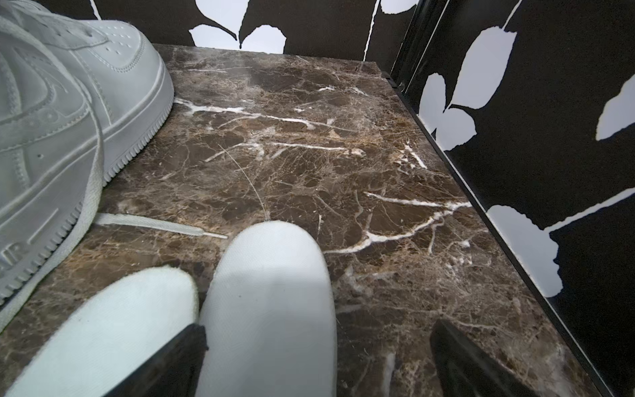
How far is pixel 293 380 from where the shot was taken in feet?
0.354

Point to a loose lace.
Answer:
(152,225)

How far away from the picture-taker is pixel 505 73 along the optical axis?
0.278 metres

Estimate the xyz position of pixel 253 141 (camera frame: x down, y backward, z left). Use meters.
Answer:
(-0.056, -0.240, 0.068)

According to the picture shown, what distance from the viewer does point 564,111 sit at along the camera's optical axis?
0.741 ft

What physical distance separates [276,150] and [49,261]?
0.182 metres

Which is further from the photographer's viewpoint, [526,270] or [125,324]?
[526,270]

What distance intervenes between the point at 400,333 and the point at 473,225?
13.5cm

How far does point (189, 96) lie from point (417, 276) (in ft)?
0.973

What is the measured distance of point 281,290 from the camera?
0.136m

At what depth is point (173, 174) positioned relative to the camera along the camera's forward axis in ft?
0.649

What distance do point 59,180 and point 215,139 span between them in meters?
0.117

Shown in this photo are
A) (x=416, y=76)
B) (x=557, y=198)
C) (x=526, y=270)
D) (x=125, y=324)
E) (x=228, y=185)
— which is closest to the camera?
(x=125, y=324)

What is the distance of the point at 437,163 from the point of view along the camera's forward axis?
27.7 cm

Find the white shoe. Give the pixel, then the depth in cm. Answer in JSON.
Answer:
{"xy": [65, 102], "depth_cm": 14.3}

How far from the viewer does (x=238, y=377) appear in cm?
10.7

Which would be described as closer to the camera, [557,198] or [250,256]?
[250,256]

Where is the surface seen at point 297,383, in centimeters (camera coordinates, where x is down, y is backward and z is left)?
(8.4, -10.7, 1.0)

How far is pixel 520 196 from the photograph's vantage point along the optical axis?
25.9 centimetres
